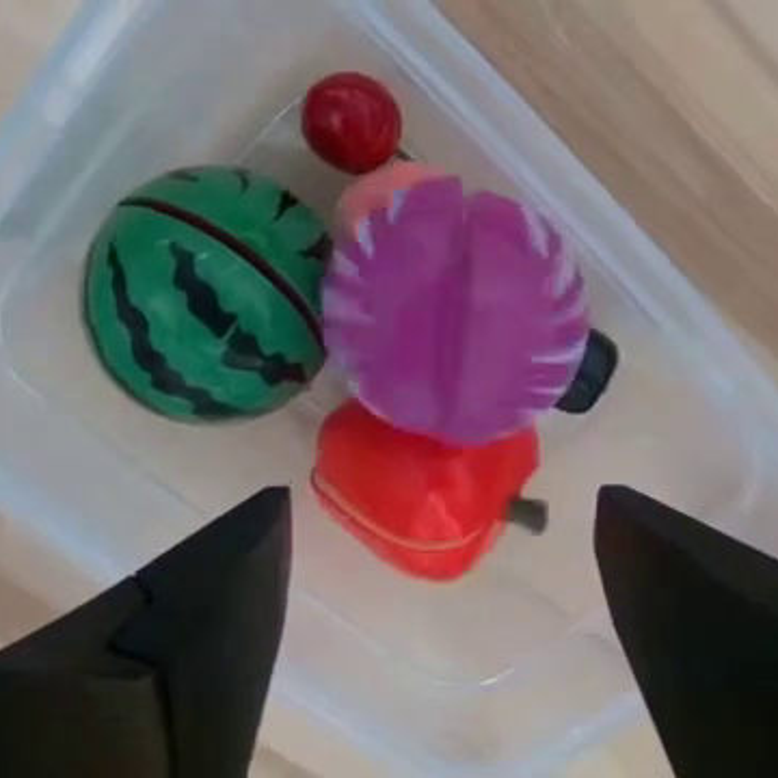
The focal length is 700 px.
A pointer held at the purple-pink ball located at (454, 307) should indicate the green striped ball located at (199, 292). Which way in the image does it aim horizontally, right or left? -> left
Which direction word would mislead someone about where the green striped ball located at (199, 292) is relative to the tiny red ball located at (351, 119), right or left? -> right
